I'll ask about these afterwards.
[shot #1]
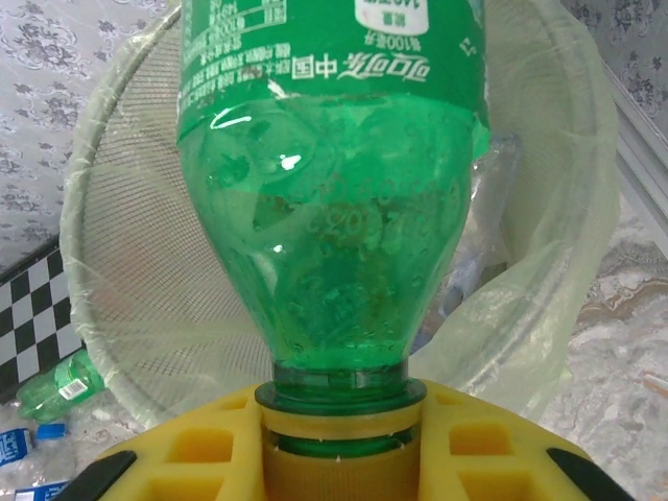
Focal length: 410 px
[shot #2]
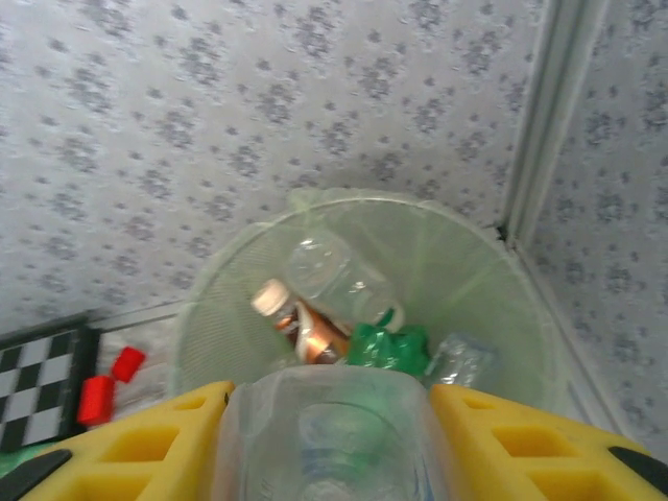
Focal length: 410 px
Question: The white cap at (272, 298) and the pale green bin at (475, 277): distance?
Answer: 17.3 centimetres

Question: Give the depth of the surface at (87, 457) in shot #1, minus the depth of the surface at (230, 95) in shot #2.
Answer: 10.2 centimetres

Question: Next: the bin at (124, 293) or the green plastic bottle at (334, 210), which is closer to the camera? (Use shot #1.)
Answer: the green plastic bottle

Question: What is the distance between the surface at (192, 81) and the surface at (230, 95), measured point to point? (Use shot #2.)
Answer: 4.0 centimetres

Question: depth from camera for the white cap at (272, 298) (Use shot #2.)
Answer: 36.0 centimetres

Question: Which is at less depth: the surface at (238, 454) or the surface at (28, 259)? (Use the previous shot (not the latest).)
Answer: the surface at (238, 454)

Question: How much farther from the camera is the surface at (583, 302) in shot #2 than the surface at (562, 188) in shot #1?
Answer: 41.6 centimetres

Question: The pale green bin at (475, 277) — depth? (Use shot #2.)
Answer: 33.5 centimetres

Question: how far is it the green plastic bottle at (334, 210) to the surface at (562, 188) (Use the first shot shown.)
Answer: 10.3 centimetres

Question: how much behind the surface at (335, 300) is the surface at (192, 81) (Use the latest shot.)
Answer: 7.1 centimetres

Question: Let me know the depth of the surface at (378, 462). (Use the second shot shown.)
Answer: 7.9 centimetres

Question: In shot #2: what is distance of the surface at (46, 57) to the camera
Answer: 37.6 centimetres

